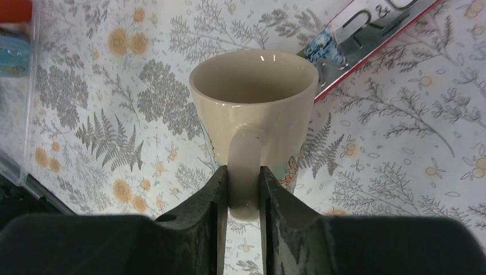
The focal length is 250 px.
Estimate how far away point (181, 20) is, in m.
0.325
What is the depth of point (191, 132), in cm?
34.6
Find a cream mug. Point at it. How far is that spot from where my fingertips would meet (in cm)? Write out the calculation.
Where the fingertips would meet: pixel (243, 170), depth ≈ 14.9 cm
Cream mug: pixel (254, 85), depth ≈ 21.2 cm
Ahead = object depth - fingertip depth = 21.2 - 14.9 = 6.3 cm
Right of the fingertips ≈ 0.8 cm
Down from the fingertips ≈ -6.5 cm
Straight-line distance = sqrt(ahead^2 + right^2 + down^2) = sqrt(6.3^2 + 0.8^2 + (-6.5)^2) = 9.1 cm
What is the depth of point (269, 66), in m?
0.200
